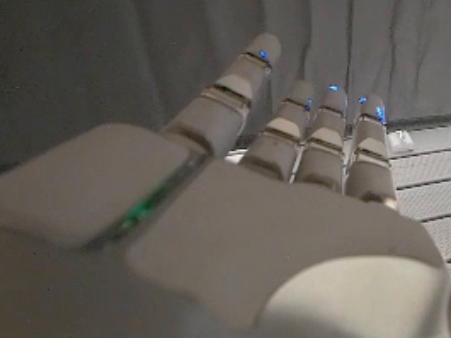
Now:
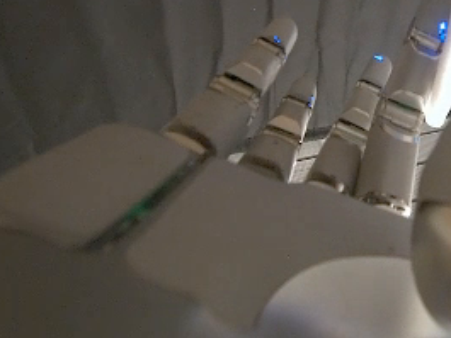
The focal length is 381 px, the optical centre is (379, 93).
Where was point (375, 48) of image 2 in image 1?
[444, 45]
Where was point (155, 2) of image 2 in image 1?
[258, 4]
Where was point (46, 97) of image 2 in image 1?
[175, 82]
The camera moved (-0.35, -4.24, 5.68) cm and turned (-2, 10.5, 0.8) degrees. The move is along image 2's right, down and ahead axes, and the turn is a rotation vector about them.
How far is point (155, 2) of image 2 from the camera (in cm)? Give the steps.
Same point in image 1: (258, 4)
Lens distortion: small, but non-square pixels can throw off triangulation
Estimated depth ≈ 58.2 cm
